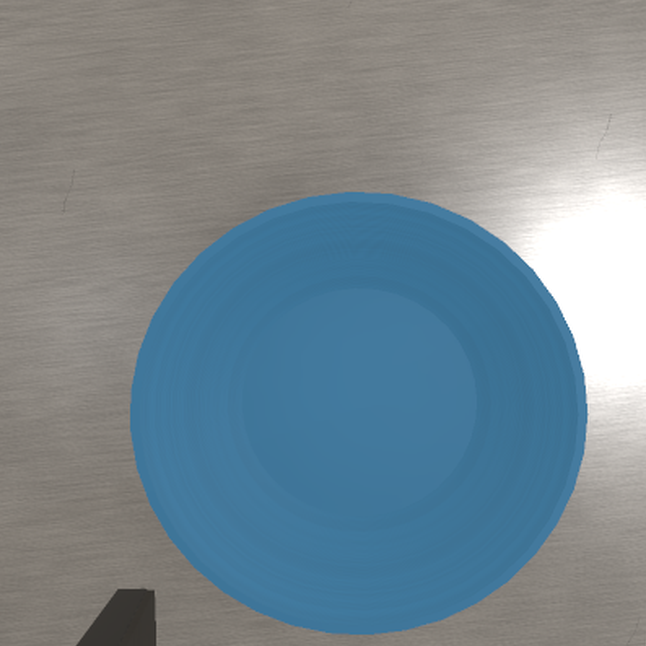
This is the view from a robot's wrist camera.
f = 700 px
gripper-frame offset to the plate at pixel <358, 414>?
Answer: Left by 0.3 inches, then up by 0.2 inches, then forward by 4.1 inches
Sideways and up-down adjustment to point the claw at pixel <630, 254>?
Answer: Right by 3.3 inches, then up by 2.4 inches
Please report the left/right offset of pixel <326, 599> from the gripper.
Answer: Left by 0.7 inches
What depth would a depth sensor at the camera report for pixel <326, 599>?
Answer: Around 9.0 inches
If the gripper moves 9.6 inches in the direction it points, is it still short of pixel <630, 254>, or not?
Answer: No
